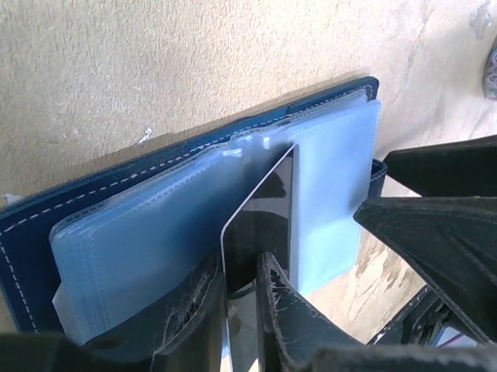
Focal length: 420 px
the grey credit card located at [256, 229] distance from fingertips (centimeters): 1.6
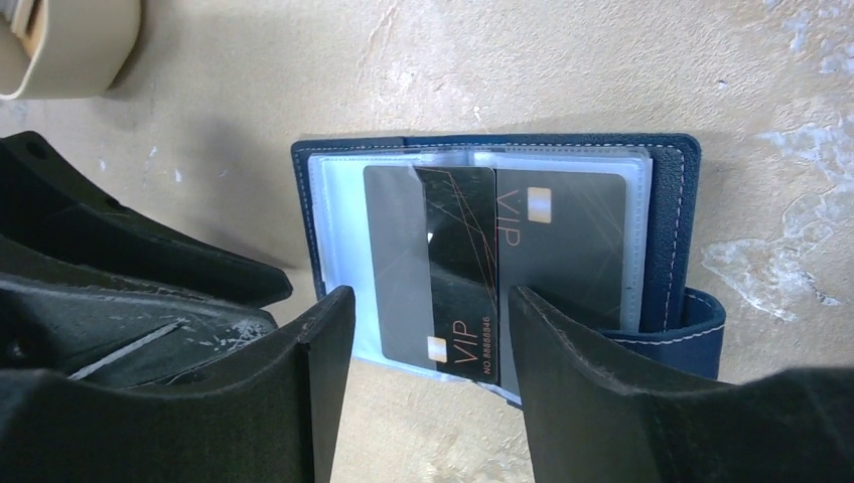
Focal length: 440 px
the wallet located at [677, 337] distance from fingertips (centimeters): 7.5
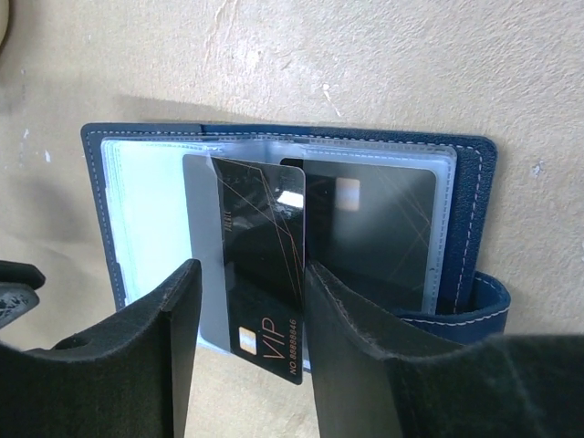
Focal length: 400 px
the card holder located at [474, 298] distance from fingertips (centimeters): 7.6
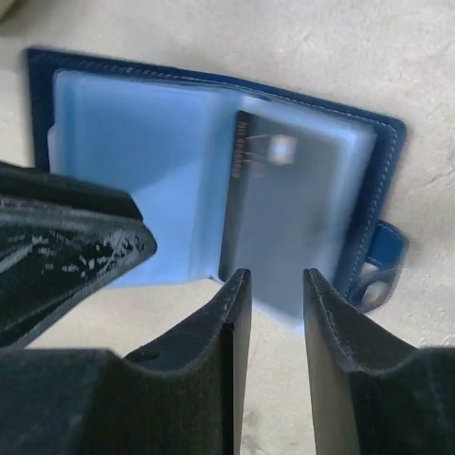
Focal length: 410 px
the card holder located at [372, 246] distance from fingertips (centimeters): 5.4
